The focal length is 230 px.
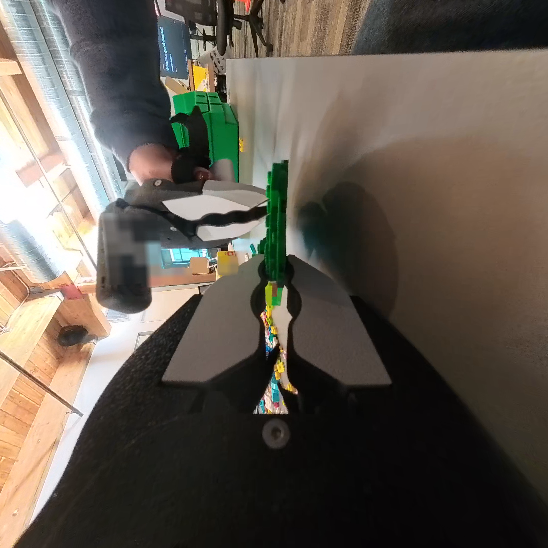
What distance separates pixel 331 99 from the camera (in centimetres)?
11.1

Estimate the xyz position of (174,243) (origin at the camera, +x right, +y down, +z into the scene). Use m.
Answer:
(-0.110, -0.033, 0.255)

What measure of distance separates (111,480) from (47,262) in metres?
3.536

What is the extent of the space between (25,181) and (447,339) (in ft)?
16.097

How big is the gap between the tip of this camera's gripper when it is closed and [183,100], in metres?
0.592

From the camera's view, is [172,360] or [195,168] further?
[195,168]

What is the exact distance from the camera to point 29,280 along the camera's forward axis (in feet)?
10.773

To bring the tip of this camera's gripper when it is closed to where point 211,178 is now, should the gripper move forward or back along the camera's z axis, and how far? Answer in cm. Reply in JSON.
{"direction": "forward", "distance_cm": 6.7}

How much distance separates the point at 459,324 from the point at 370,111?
3.10 inches

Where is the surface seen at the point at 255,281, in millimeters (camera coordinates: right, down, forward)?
(-9, 3, 103)

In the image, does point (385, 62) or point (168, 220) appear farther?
point (168, 220)

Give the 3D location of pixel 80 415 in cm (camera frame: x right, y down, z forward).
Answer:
(-280.6, 205.6, 333.6)

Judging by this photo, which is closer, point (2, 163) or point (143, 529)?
point (143, 529)

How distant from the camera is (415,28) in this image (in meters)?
0.189

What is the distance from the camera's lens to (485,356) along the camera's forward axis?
55 mm

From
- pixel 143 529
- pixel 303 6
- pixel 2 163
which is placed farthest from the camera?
pixel 2 163

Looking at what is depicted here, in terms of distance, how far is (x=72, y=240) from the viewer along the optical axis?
4.346m

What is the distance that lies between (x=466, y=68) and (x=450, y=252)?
0.140 ft

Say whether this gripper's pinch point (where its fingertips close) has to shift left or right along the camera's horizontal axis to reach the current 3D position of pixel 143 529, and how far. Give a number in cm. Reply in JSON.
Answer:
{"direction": "left", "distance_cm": 2.2}

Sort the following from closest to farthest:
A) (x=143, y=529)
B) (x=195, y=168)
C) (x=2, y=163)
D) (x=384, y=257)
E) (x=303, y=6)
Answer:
(x=143, y=529) < (x=384, y=257) < (x=195, y=168) < (x=303, y=6) < (x=2, y=163)

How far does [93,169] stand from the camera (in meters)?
4.164

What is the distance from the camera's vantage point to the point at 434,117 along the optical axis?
6.2cm

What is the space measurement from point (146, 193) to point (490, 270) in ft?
0.718

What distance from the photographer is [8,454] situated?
281.1 centimetres

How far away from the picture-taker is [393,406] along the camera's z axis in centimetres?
5.8

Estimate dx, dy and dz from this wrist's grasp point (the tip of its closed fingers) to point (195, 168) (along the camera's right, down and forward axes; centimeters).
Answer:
(-7.2, -8.7, 6.6)

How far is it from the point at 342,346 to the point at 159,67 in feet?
0.985
